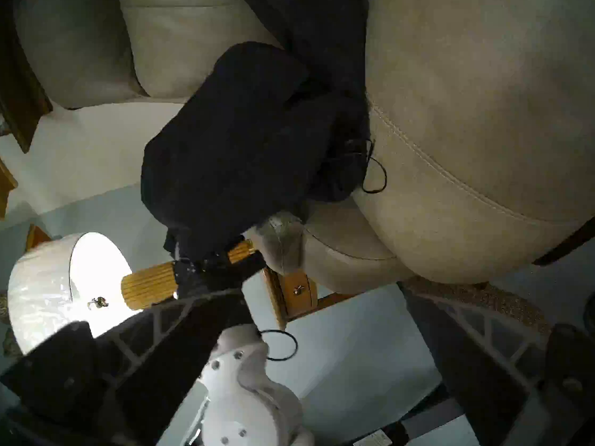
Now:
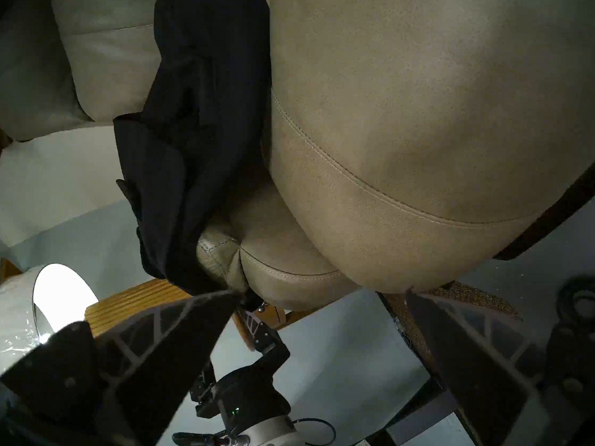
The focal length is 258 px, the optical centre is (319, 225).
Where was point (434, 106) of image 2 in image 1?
[533, 116]
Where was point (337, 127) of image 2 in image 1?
[435, 122]
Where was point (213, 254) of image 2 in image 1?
[280, 232]
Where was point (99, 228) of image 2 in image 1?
[136, 203]
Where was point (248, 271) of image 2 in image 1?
[306, 251]
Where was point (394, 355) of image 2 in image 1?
[414, 351]
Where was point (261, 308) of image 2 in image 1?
[297, 290]
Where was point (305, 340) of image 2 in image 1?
[332, 327]
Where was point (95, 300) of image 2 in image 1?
[131, 272]
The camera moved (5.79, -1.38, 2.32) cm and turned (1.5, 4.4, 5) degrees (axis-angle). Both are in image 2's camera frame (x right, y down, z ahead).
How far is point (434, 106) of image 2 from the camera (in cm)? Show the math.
In image 1: (533, 116)
Lens distortion: too large to triangulate
Depth by eye ≈ 13.2 cm
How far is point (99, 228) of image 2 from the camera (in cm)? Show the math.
In image 1: (136, 203)
Lens distortion: too large to triangulate
Depth by eye ≈ 124.6 cm
